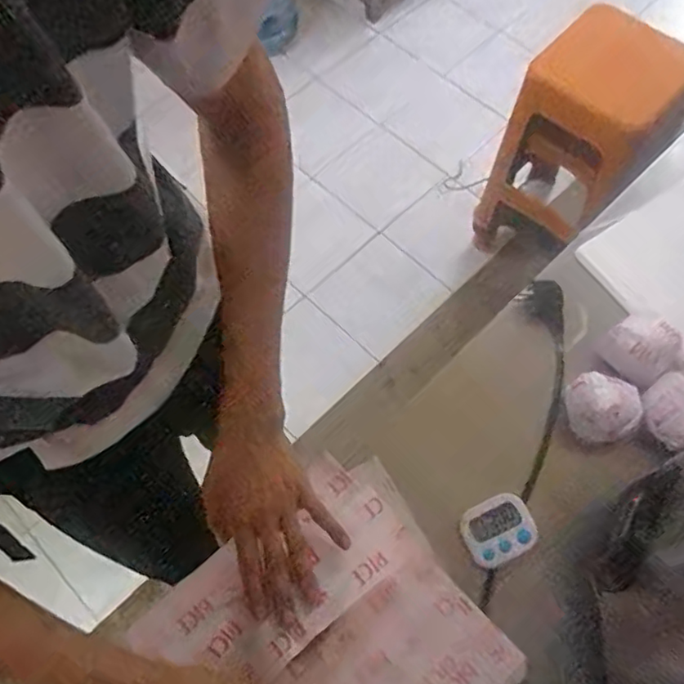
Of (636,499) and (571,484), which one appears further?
(571,484)

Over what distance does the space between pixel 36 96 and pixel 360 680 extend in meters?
0.50

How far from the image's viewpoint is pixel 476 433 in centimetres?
77.5

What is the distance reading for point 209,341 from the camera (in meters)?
0.57

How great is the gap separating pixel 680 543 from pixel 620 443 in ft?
0.36

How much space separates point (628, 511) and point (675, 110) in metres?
0.97

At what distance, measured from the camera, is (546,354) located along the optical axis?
2.335ft

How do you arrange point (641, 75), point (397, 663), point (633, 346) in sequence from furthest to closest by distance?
point (641, 75), point (633, 346), point (397, 663)

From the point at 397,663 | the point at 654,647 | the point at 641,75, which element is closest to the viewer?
the point at 654,647

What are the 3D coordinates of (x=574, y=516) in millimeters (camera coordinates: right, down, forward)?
(227, 171, 533)

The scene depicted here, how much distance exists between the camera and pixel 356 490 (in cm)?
56.0

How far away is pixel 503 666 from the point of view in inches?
19.28

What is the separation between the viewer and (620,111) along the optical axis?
121.9 cm

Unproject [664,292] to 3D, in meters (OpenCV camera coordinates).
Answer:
(0.486, -0.073, 0.829)

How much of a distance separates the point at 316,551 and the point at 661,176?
0.71 meters

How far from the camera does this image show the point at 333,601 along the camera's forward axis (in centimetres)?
50.4

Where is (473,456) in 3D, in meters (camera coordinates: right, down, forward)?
(0.182, 0.159, 0.771)

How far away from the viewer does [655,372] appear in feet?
1.87

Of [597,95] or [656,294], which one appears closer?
[656,294]

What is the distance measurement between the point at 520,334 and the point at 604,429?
0.21 m

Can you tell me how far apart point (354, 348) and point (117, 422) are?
1.05m

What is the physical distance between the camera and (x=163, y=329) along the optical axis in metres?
0.56

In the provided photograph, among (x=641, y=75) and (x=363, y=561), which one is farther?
(x=641, y=75)
